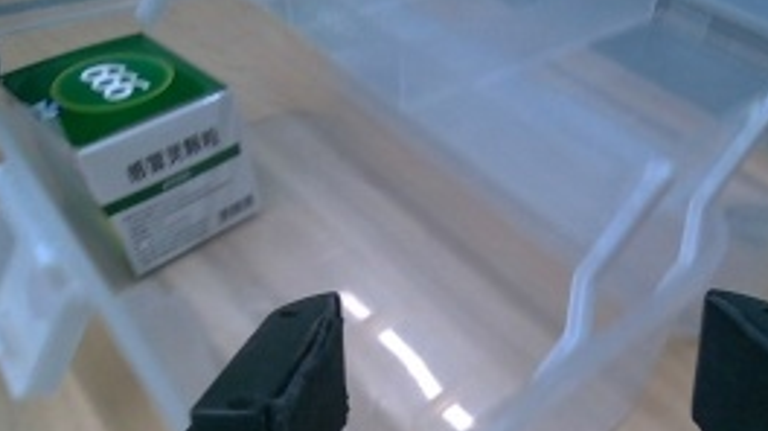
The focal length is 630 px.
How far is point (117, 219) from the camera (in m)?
0.295
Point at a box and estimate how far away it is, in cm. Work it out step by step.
Position in the image: (135, 115)
Endpoints: (87, 46), (215, 230)
Span in pixels = √((215 - 87)² + (230 - 46)²) = 224 px
Physical span ≈ 11.0 cm
Depth = focal length · physical span / span in pixels = 630 · 11.0 / 224 = 30.9 cm
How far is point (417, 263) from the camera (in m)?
0.340
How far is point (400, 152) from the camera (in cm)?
40.6
